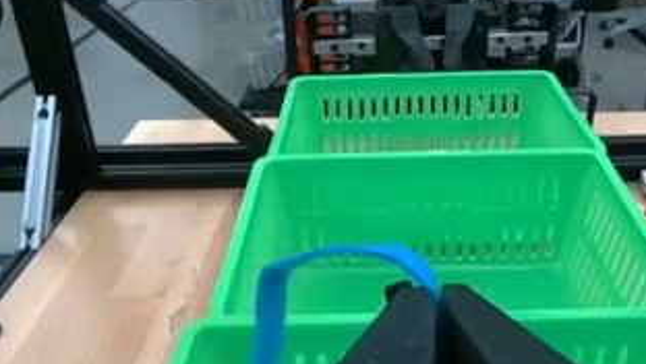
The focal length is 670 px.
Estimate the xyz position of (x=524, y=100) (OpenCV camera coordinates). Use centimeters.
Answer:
(11.7, -4.7, 38.1)

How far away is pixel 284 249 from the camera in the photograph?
11.71 inches

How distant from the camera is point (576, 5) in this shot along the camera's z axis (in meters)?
2.136

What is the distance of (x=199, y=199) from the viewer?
67.5cm

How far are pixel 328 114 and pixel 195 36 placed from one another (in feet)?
10.824

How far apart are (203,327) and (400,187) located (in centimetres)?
12.9

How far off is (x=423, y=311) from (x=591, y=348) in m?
0.134

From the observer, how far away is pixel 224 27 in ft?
12.011

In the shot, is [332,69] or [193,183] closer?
[332,69]

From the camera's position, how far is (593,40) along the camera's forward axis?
11.040 ft

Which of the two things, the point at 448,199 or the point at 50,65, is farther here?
the point at 50,65

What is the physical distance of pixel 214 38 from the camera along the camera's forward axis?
3.486 m

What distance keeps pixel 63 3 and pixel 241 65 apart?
2.520 m

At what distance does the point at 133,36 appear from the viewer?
24.99 inches

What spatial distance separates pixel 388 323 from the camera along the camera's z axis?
0.088 metres

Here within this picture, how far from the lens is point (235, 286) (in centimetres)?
22.8

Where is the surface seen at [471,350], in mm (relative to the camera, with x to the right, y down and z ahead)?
(18, 20, 80)

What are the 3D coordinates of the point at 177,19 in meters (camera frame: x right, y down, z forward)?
(-0.814, -0.914, 3.831)

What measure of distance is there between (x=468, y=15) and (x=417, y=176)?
0.680ft

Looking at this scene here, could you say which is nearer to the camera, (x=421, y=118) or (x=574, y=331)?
(x=574, y=331)

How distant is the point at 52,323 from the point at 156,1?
3988 mm

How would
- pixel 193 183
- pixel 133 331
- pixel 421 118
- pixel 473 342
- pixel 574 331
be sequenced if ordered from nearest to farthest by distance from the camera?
pixel 473 342 < pixel 574 331 < pixel 421 118 < pixel 133 331 < pixel 193 183

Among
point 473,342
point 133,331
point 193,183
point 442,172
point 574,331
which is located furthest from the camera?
point 193,183
